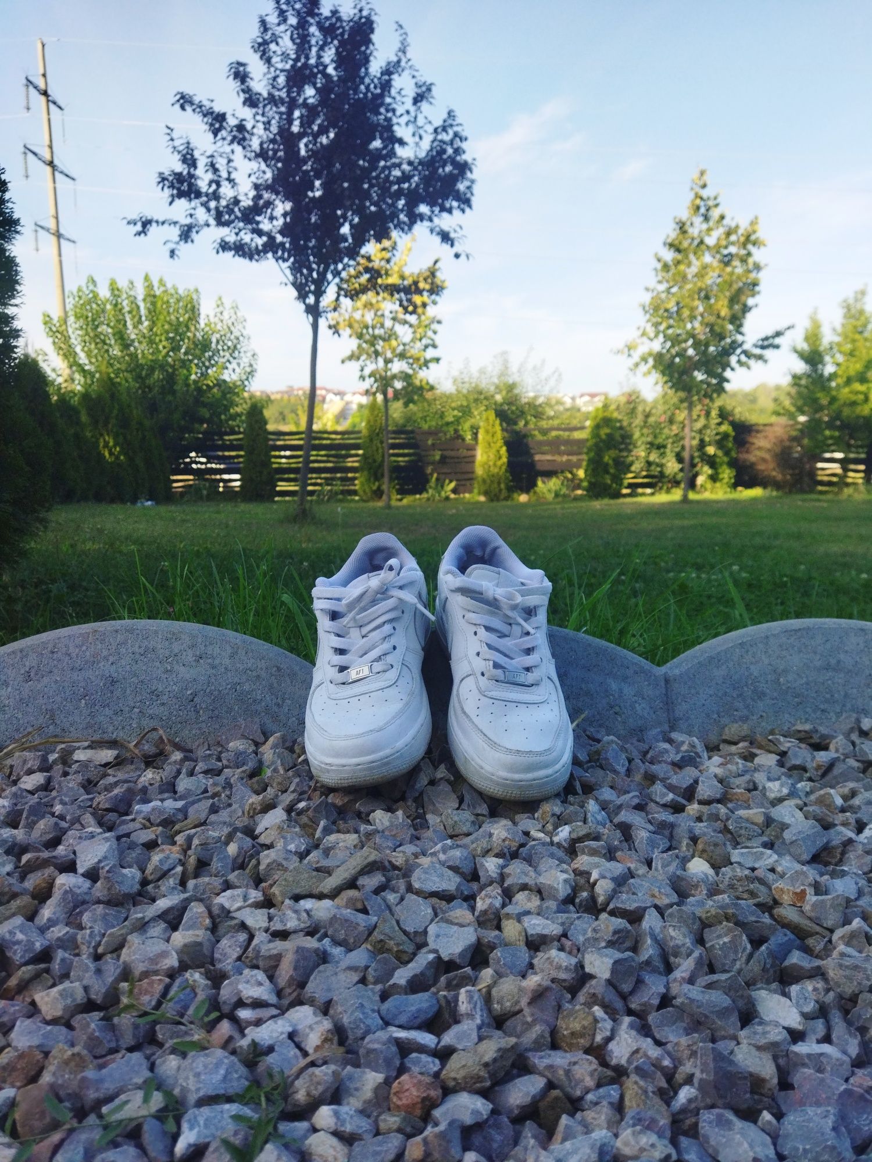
Q1. i wonder if the pair of white sneakers at <478, 651> is wider than 40cm
A1. no

